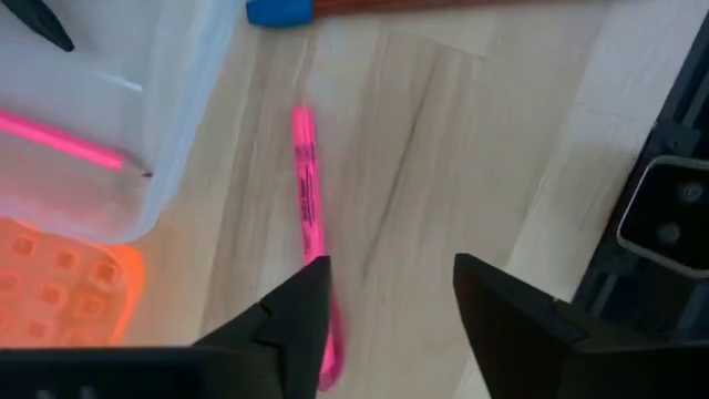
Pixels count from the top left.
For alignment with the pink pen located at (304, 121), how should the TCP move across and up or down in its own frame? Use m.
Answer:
left 0.033 m, up 0.036 m
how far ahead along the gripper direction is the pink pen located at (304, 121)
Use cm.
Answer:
6.0 cm
